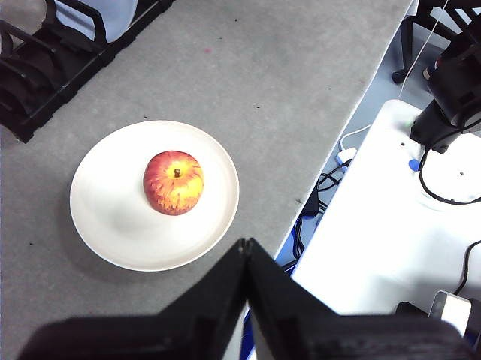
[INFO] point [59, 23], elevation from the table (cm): 3.4
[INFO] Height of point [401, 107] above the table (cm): 0.0
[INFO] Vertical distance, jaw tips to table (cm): 28.5
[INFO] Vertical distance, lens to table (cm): 41.6
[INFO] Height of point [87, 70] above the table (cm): 1.8
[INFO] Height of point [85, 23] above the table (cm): 4.1
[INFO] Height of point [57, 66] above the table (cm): 2.8
